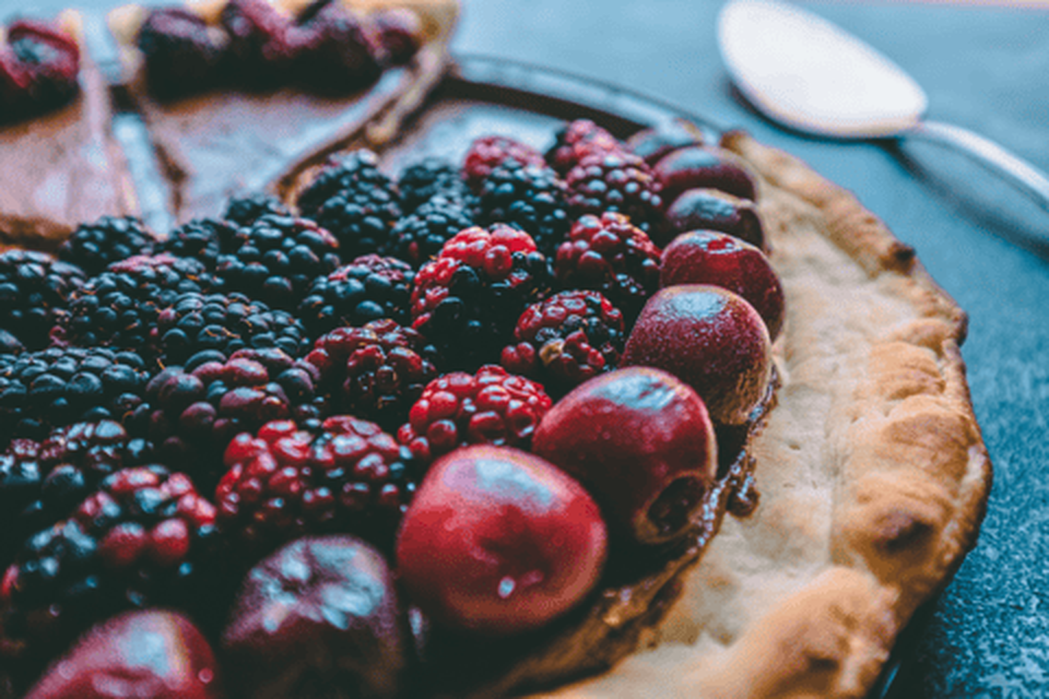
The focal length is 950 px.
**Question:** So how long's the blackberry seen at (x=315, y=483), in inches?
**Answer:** approximately 0.9 inches

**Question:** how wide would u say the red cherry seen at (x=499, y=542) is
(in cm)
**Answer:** approximately 2.2 centimetres

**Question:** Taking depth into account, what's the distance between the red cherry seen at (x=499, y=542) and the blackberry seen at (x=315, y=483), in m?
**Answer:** approximately 0.023 metres

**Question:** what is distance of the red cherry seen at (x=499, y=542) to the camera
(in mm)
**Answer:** approximately 100 millimetres

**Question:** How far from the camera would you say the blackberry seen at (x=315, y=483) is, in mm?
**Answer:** approximately 108 millimetres

